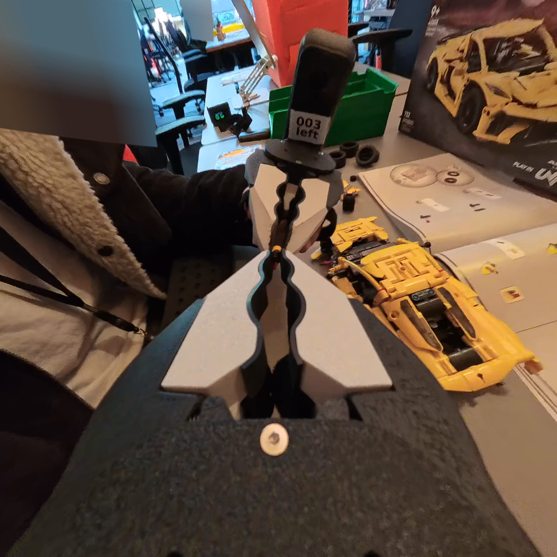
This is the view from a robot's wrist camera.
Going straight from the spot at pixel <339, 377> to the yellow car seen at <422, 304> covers 19.3 cm.
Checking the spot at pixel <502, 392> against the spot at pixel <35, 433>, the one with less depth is the spot at pixel <35, 433>.
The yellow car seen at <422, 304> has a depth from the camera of 21.9 cm.
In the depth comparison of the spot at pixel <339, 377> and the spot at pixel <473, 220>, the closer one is the spot at pixel <339, 377>.
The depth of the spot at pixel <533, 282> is 25.8 cm.
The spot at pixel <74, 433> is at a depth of 19.7 cm.
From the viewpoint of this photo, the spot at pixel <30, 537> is 4.1 cm away.
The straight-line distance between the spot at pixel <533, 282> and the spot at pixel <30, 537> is 39.2 cm.
